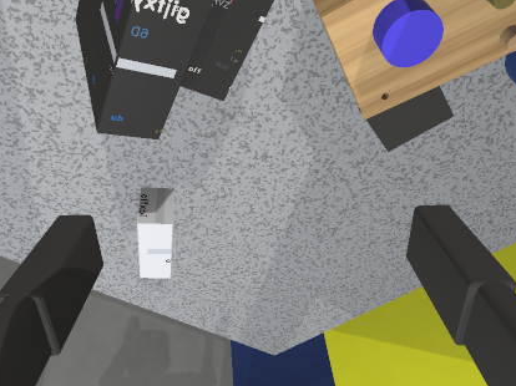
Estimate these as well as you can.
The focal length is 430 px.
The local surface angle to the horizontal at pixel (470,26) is 0°.
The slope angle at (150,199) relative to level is 90°.
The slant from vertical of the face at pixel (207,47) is 90°.
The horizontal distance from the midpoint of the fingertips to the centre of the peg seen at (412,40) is 9.6 centimetres.
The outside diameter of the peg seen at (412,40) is 3.1 centimetres.
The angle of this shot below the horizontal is 43°.
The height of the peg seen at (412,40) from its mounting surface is 1.7 centimetres.
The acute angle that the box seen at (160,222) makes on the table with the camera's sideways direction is 80°.
